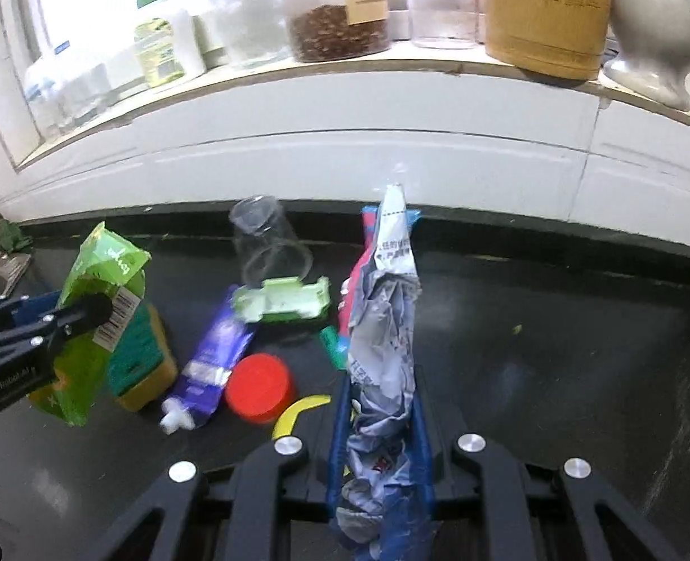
The estimated depth of the point at (100, 419) from the camera is 242 millimetres.
A straight line from the point at (647, 245) to the point at (528, 198) would be 130 millimetres long.
The camera's distance to the point at (154, 40) is greater than its distance to the point at (528, 51) by 82 millimetres.
The distance from the camera to the point at (647, 245) comes out to 226 millimetres.
Measured in 3D, the distance from the point at (528, 51) to the point at (556, 121) is 59 millimetres.
Comparing the point at (618, 279) and the point at (556, 121), the smaller distance from the camera belongs to the point at (556, 121).
The estimated depth of the point at (528, 198) from the camera is 257 millimetres.
